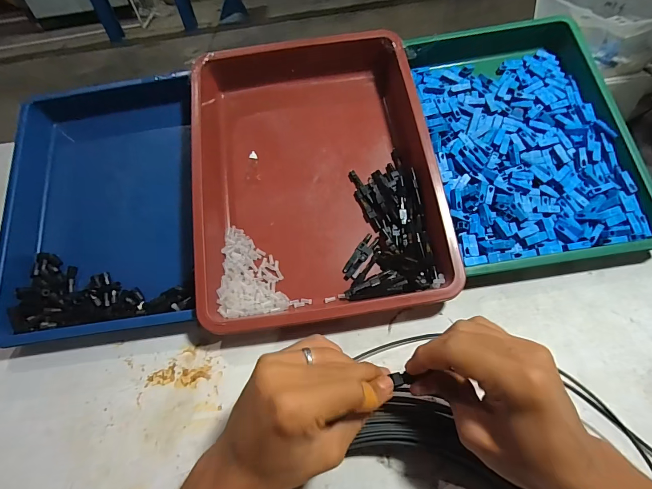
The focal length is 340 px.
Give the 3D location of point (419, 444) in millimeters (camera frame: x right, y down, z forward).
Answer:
(76, 163, 278)

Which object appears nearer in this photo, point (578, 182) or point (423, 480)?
point (423, 480)

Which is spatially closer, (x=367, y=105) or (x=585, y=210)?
(x=585, y=210)

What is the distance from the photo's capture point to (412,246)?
1.237 feet

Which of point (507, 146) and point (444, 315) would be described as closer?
point (444, 315)

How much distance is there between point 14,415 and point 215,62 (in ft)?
1.47

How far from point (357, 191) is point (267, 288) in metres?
0.16

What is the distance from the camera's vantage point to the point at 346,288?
1.252 feet

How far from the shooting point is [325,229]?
410 mm

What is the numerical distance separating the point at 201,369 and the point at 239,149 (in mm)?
267

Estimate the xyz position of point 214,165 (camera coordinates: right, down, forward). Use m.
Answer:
(-0.140, -0.099, 0.427)

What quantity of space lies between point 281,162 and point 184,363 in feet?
0.85

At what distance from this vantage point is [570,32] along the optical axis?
1.406 feet

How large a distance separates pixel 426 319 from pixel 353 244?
0.12 meters

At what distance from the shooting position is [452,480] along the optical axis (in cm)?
26.4

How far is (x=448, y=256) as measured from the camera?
1.130 feet

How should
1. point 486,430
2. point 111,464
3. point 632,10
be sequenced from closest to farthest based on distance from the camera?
point 486,430, point 111,464, point 632,10

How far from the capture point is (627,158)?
15.00 inches

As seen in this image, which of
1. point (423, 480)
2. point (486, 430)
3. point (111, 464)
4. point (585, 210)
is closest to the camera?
point (486, 430)

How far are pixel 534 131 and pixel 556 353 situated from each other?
261 millimetres

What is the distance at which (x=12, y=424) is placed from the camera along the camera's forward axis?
33.0cm

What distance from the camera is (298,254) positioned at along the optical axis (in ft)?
1.32

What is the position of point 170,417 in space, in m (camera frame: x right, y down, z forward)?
(-0.143, 0.159, 0.314)
